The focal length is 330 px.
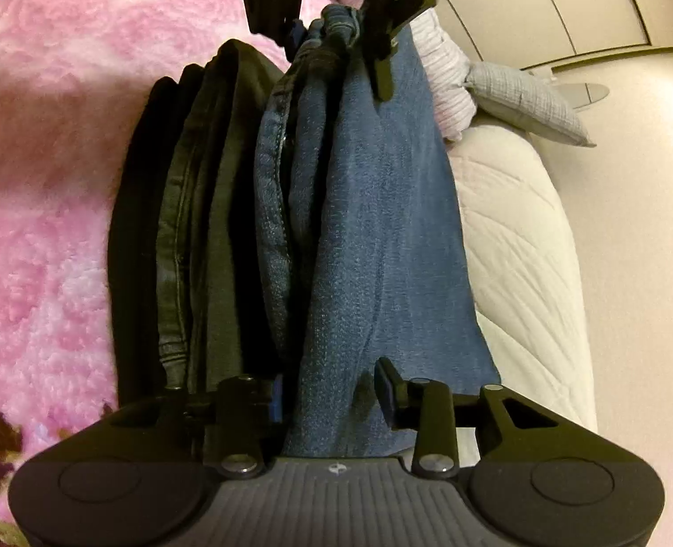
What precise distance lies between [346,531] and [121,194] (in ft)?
0.746

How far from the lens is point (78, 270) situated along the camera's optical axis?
0.159 metres

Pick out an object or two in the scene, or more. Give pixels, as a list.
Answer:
- cream quilted cover (519,238)

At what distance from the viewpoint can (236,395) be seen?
0.081 m

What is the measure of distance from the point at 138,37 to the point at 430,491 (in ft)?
1.200

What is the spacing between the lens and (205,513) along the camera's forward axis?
0.041 m

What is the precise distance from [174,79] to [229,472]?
0.313m

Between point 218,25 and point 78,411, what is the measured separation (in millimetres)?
411

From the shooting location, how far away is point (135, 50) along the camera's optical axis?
0.206 meters

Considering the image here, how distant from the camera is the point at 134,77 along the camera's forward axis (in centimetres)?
20.6

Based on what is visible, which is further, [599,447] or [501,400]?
[501,400]

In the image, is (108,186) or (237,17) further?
(237,17)

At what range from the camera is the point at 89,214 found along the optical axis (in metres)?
0.170

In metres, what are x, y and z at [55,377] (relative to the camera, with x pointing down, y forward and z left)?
(0.056, 0.132, 0.160)

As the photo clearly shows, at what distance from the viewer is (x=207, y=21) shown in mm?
284

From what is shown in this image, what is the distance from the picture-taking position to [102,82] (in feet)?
0.593

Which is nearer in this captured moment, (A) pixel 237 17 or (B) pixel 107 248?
(B) pixel 107 248

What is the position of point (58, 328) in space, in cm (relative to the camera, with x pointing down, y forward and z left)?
(3.0, 14.1, 16.1)
